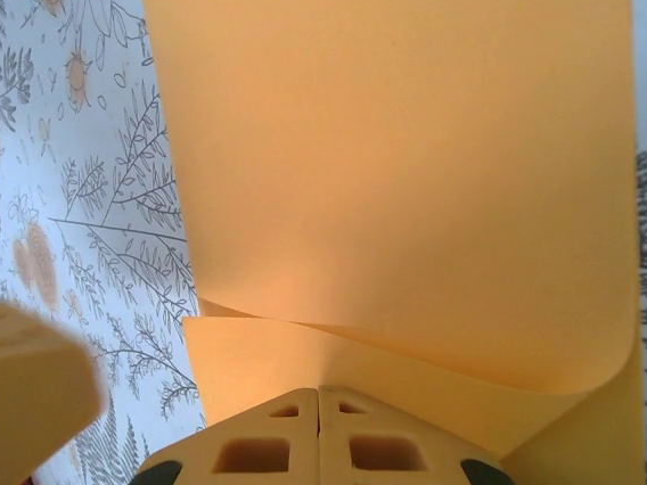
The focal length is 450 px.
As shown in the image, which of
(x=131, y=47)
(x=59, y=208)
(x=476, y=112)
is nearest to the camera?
(x=476, y=112)

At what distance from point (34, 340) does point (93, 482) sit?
206 mm

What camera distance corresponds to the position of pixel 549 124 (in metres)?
0.055

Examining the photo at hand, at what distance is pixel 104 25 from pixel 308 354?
11.3 cm

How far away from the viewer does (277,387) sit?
0.104 metres

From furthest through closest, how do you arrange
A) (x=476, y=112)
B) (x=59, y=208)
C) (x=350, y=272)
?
1. (x=59, y=208)
2. (x=350, y=272)
3. (x=476, y=112)

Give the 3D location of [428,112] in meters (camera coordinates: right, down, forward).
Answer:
(0.015, -0.019, 0.066)

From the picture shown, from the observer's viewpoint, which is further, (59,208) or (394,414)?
(59,208)

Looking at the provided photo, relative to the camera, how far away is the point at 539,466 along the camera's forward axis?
0.210ft

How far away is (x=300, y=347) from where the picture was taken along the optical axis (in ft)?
0.313

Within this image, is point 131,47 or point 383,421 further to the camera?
point 131,47

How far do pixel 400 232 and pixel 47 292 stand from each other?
225 millimetres

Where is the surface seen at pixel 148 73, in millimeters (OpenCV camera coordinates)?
(-46, -45, 118)

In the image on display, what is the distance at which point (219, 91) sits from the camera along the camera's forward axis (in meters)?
0.099

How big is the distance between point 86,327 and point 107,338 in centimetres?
2.4

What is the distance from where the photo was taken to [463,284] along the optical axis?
0.067 m

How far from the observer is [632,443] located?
55 millimetres

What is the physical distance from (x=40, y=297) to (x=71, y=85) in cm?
14.1

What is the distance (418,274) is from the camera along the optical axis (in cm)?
7.2

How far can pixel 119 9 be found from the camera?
123 mm

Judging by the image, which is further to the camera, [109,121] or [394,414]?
[109,121]

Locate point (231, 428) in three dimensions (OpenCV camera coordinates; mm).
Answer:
(-15, 31, 73)

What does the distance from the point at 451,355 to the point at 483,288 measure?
0.013 meters
